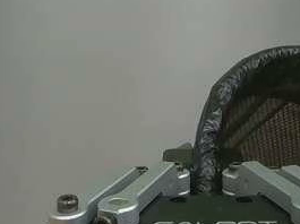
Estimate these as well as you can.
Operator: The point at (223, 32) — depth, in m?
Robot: Approx. 0.805 meters.
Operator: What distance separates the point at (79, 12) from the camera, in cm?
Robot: Approx. 74.8 centimeters.
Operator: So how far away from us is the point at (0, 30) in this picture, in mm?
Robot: Approx. 727 millimeters.
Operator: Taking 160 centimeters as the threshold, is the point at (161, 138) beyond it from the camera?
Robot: Nope.
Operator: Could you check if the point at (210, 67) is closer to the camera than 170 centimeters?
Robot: Yep.
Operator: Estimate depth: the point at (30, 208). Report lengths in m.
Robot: Approx. 0.826 meters.
